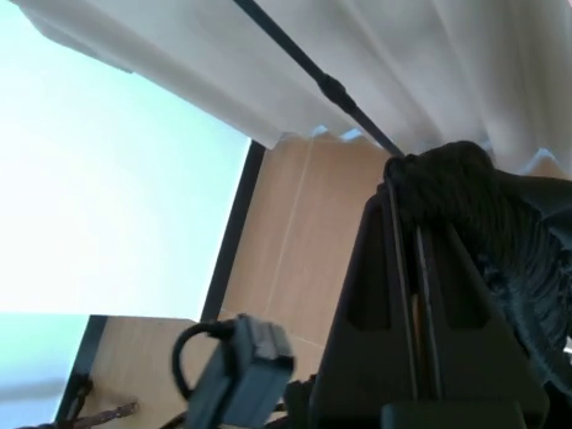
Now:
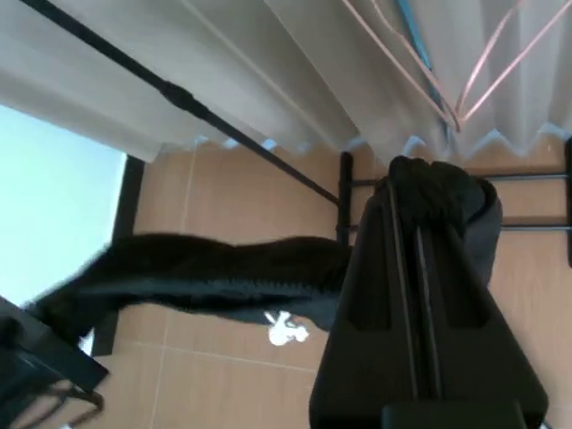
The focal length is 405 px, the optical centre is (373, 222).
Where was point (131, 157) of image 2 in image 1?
[255, 142]
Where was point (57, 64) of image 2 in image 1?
[212, 52]
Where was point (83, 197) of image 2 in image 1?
[211, 176]
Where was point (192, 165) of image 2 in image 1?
[308, 156]
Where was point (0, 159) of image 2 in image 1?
[153, 135]
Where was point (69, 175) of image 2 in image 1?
[203, 154]
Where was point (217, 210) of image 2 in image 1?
[327, 201]
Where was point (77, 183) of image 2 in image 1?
[208, 162]
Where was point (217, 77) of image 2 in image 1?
[354, 71]
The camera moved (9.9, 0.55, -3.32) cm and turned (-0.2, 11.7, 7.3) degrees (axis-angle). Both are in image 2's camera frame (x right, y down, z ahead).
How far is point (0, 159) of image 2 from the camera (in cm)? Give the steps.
Same point in image 1: (153, 135)
Lens distortion: too large to triangulate
Depth ≈ 134.0 cm
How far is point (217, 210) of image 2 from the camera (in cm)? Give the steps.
Same point in image 1: (327, 201)
Lens distortion: small
Without the rotation = (327, 201) rotated by (0.2, -11.7, -7.3) degrees = (238, 210)
Parallax in x = 238 − 217 = 21 px
Pixels from centre = 238 − 373 = -135 px
Depth = (focal length × move right − pixels from centre × move ahead) / parallax = (405 × 9.9 − (-135) × (-3.32)) / 21 = (4009.5 − 448.2) / 21 = 3561.3 / 21 = 169.6 cm
